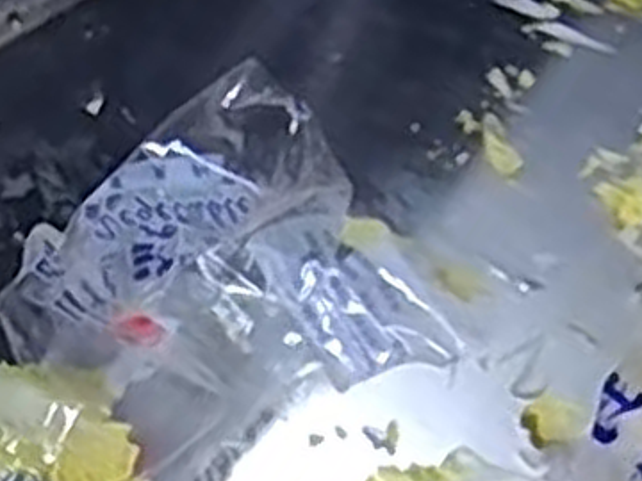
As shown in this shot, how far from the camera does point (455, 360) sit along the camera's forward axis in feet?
2.086

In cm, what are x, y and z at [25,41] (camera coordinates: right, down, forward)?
(-17.9, -12.1, 76.0)

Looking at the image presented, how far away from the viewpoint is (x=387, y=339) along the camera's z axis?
63.5cm

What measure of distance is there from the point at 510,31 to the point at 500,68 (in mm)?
40

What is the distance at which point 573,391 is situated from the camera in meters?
0.634

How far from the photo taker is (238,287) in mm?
626

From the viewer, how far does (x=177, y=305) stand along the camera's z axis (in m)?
0.609

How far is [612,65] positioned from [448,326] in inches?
10.38

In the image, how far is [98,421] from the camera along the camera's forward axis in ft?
1.832

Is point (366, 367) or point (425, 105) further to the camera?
point (425, 105)

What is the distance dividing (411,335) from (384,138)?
0.475 feet

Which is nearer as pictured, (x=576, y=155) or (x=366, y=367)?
(x=366, y=367)

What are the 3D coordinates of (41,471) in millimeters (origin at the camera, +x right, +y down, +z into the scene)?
(-118, 98, 522)

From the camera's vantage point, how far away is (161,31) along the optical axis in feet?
2.537

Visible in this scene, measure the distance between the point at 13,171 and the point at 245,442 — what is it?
0.639 feet

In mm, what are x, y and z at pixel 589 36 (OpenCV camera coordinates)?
(169, -129, 846)

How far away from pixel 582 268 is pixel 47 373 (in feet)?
0.966

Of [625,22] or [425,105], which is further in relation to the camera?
[625,22]

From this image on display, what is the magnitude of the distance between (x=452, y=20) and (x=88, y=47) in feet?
0.780

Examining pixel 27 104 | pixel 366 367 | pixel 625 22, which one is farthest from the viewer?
pixel 625 22

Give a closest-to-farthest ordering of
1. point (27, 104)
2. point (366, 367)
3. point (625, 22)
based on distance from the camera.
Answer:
point (366, 367) → point (27, 104) → point (625, 22)

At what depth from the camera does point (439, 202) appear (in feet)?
2.347

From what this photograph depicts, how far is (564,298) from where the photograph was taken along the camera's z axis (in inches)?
26.84
